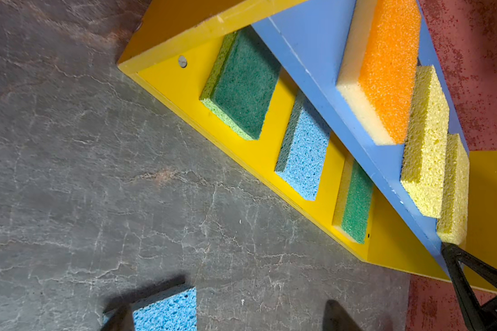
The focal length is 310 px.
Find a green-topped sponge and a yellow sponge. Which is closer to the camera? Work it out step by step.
Green-topped sponge: at (242, 81), depth ~ 29.6 cm
Yellow sponge: at (451, 228), depth ~ 33.7 cm
Comparison: 29.6 < 33.7
Answer: green-topped sponge
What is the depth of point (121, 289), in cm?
23.9
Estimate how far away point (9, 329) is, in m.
0.188
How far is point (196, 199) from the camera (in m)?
0.291
